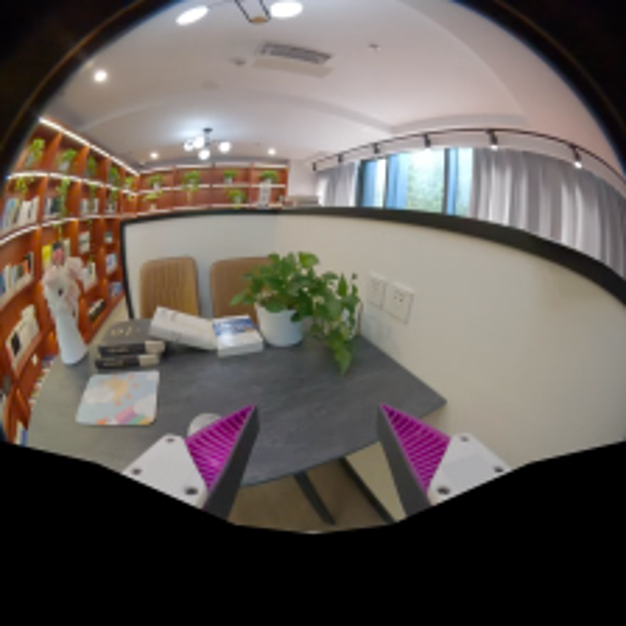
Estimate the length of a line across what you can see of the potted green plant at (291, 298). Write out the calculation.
Real span ≈ 33.4 cm
Endpoints: (247, 280), (355, 325)
Span in the image = √((355 - 247)² + (325 - 280)²) = 117 px
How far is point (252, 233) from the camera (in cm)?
160.9
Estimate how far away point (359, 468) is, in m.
0.956
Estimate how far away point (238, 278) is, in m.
1.320
